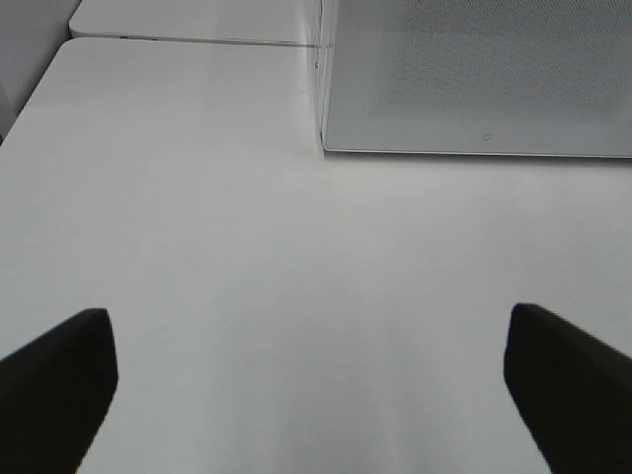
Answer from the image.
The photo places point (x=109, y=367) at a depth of 0.12 m.
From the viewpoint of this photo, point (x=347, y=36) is 0.42 m away.
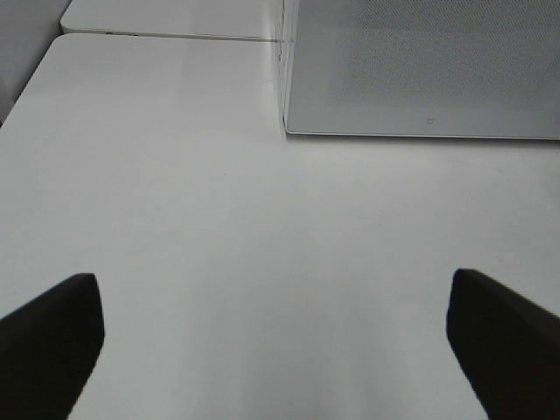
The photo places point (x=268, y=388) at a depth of 0.34 m.
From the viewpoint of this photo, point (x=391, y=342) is 0.36 m away.
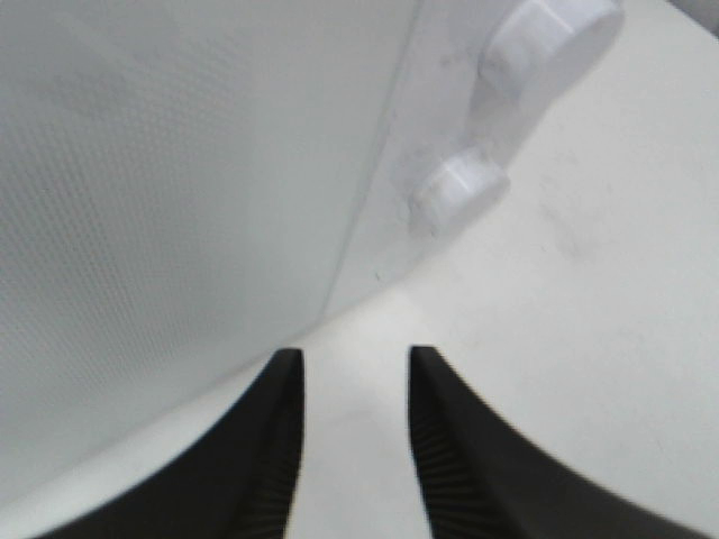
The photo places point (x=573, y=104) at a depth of 0.42 m.
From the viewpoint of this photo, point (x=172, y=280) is 0.15 m away.
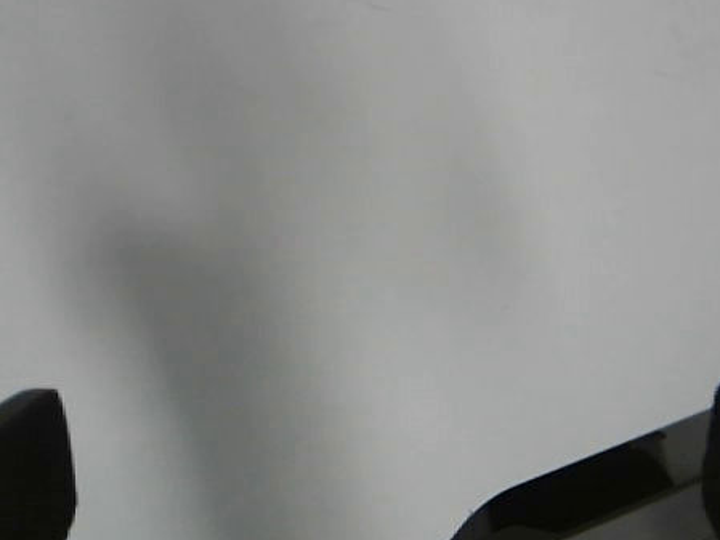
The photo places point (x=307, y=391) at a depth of 0.28 m.
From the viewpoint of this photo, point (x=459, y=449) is 0.29 m away.
